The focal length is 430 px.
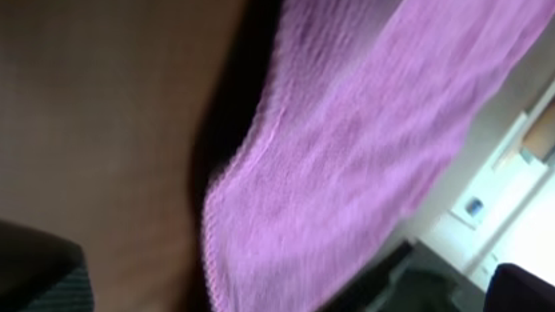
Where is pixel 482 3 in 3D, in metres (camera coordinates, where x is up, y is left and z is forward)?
(0.070, -0.094, 0.192)

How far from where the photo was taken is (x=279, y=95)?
0.346ft

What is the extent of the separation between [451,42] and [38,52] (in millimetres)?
175

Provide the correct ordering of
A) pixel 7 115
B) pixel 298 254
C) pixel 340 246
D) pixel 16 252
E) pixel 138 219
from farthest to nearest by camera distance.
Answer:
pixel 340 246, pixel 298 254, pixel 138 219, pixel 16 252, pixel 7 115

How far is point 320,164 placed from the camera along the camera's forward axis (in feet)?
0.531

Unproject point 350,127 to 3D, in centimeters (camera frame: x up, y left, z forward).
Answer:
(1.1, -2.8, 16.5)

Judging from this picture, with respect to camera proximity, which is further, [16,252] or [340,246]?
[340,246]

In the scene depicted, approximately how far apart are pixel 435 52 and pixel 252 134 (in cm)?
11.3

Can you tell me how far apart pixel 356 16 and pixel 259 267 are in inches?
4.27

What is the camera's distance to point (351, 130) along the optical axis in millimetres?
167

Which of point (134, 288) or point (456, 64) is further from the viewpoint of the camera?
point (456, 64)

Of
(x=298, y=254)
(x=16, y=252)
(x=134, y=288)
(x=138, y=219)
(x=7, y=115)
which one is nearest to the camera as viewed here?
(x=7, y=115)

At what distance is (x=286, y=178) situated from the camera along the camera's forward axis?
0.482 feet

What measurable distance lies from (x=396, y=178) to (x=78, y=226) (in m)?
0.198

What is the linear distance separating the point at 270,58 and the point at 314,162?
0.064 meters

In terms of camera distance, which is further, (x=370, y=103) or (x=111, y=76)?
(x=370, y=103)

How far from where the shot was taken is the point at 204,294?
0.577 feet

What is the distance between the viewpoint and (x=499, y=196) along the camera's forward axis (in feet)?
9.644

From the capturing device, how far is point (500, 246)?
9.770 ft

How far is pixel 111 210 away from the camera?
101 millimetres

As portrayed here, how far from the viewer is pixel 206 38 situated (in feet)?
0.288

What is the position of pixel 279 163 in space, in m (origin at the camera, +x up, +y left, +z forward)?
(-0.002, -0.001, 0.137)

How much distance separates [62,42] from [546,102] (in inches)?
48.49
